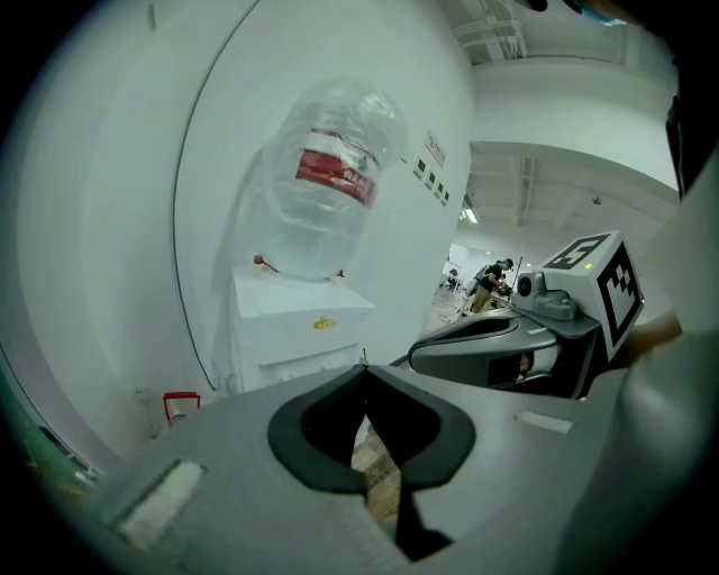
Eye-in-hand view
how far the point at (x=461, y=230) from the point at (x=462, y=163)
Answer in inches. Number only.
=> 179.0
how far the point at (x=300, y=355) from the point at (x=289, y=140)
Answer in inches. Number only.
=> 16.0
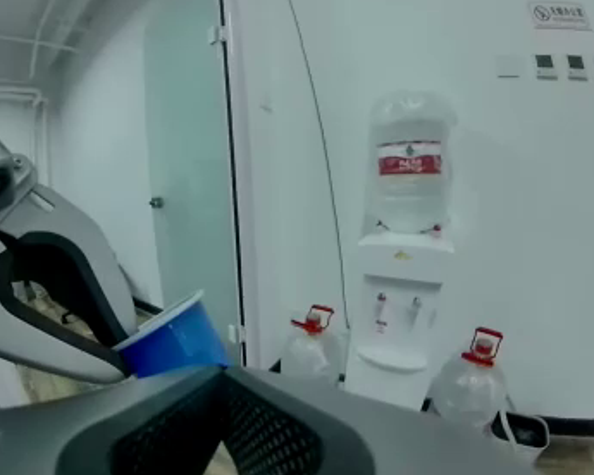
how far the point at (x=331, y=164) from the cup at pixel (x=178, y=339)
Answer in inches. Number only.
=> 44.2
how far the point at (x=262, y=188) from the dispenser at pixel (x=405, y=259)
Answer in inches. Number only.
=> 26.1
